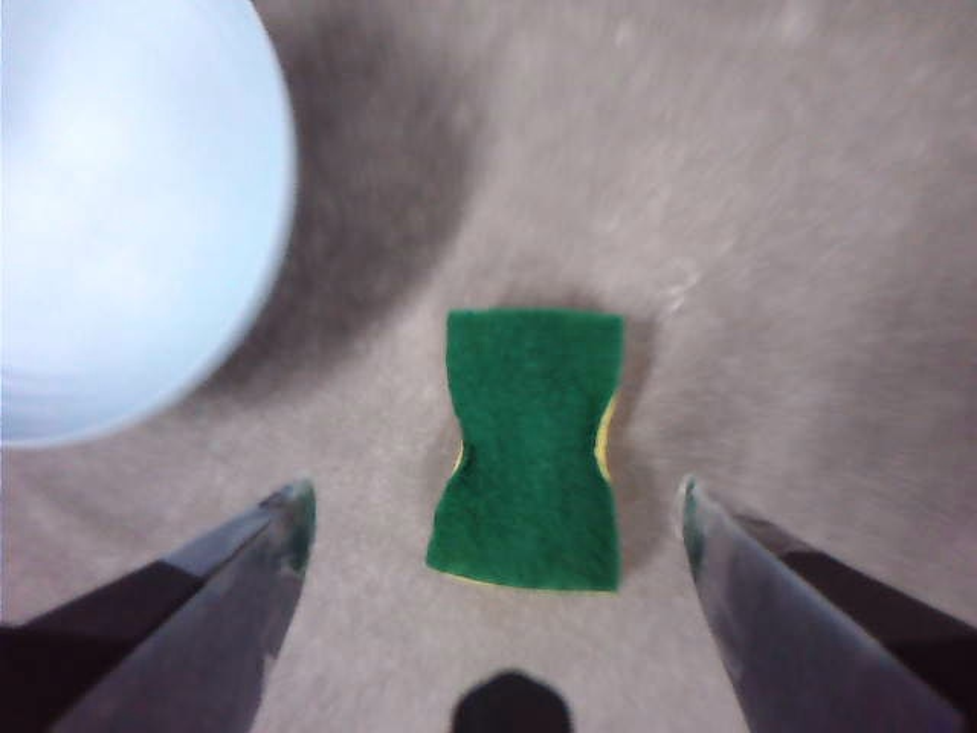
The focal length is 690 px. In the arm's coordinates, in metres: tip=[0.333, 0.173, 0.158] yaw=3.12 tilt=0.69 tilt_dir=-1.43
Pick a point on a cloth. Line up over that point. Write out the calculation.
Cloth: at (532, 449)
Where the gripper would land: (537, 535)
Offset right in the image ≈ -0.002 m
Offset up in the image ≈ 0.030 m
Image right, in the arm's axes = (cos(yaw), sin(yaw)) = (cos(3.12), sin(3.12)) = (-1.000, 0.022)
Image up, in the arm's axes = (-sin(yaw), cos(yaw)) = (-0.022, -1.000)
Move = offset right × image right + offset up × image up = -0.002 × (-1.000, 0.022) + 0.030 × (-0.022, -1.000) = (0.001, -0.030) m
New position = tip + move = (0.333, 0.173) + (0.001, -0.030) = (0.334, 0.143) m
Distance to move = √(0.001² + (-0.030)²) = 0.030 m
Already lined up (within 0.02 m)? 0.030 ≥ 0.02, so no
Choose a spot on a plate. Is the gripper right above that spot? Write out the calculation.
Plate: at (121, 200)
Where the gripper would land: (537, 535)
Offset right in the image ≈ -0.179 m
Offset up in the image ≈ 0.140 m
Image right, in the arm's axes = (cos(yaw), sin(yaw)) = (cos(3.12), sin(3.12)) = (-1.000, 0.022)
Image up, in the arm's axes = (-sin(yaw), cos(yaw)) = (-0.022, -1.000)
Move = offset right × image right + offset up × image up = -0.179 × (-1.000, 0.022) + 0.140 × (-0.022, -1.000) = (0.176, -0.144) m
New position = tip + move = (0.333, 0.173) + (0.176, -0.144) = (0.509, 0.029) m
Distance to move = √(0.176² + (-0.144)²) = 0.227 m
Lined up (within 0.02 m)? 0.227 ≥ 0.02, so no
